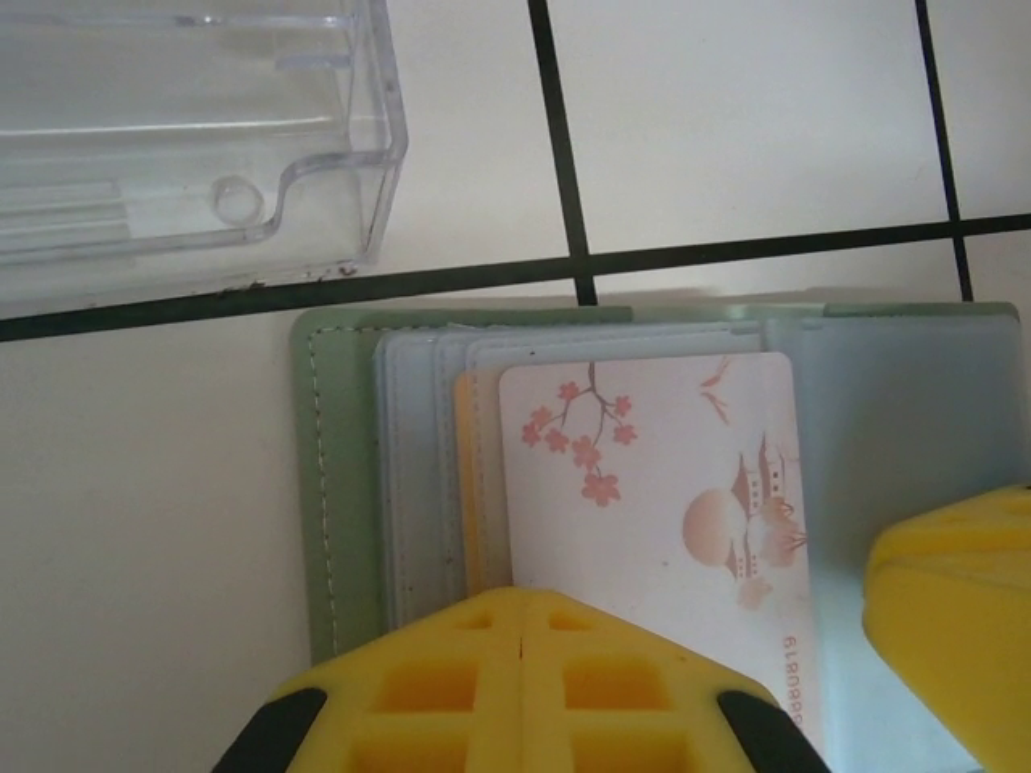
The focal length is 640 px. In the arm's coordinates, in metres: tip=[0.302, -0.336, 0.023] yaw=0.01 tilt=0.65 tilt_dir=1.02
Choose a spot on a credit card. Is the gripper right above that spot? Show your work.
Credit card: at (661, 500)
Spot straight below the gripper: (493, 602)
Error right in the picture ~ 0.024 m
Error up in the picture ~ 0.017 m
Picture right, in the arm's axes = (cos(yaw), sin(yaw)) = (cos(0.01), sin(0.01)) = (1.000, 0.010)
Picture up, in the arm's axes = (-sin(yaw), cos(yaw)) = (-0.010, 1.000)
Move = error right * picture right + error up * picture up = 0.024 * (1.000, 0.010) + 0.017 * (-0.010, 1.000) = (0.024, 0.017) m
New position = tip + move = (0.302, -0.336) + (0.024, 0.017) = (0.326, -0.319) m
Length of the move = sqrt(0.024**2 + 0.017**2) = 0.029 m
Lined up (within 0.02 m)? 0.029 >= 0.02, so no
